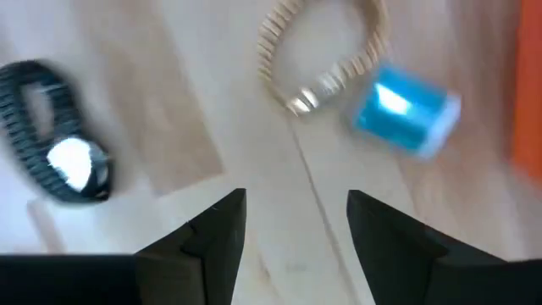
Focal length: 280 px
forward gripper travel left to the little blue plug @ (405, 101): 0.019 meters
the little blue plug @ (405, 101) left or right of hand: right
